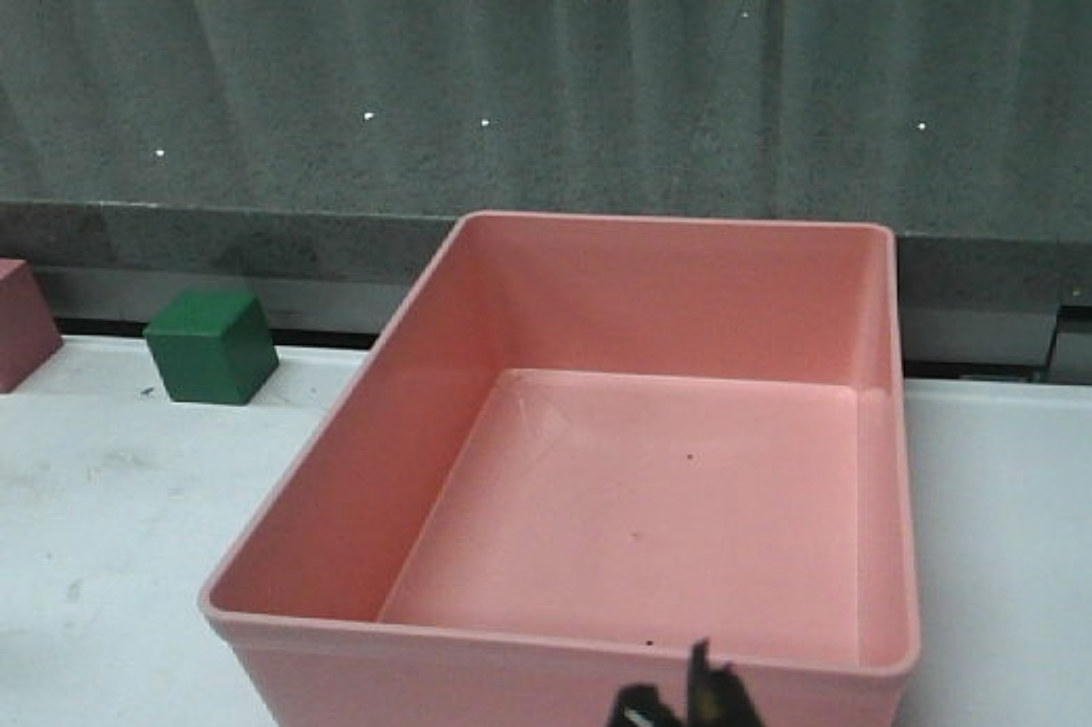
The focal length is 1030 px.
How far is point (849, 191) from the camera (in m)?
0.609
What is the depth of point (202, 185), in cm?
63.8
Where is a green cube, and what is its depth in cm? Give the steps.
Position in the image: (212, 344)
Edges: (211, 292), (211, 401)
Size in pixels = 401 - 292 = 109 px
Physical size ≈ 6.5 cm
Depth = focal length × physical size / size in pixels = 1030 × 6.5 / 109 = 61.4 cm
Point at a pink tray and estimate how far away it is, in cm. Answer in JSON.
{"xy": [613, 445], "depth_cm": 57.2}
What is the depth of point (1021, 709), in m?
0.432
